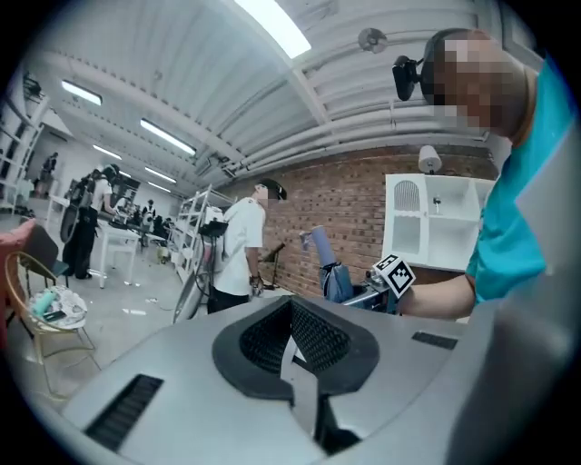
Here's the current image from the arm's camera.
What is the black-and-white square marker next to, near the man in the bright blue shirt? The marker is next to his forearm, on the device at his hand.
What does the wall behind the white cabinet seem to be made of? The wall seems to be made of brick.
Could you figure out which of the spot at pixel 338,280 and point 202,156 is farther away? point 202,156
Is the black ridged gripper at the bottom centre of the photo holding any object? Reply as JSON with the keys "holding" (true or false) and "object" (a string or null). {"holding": false, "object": null}
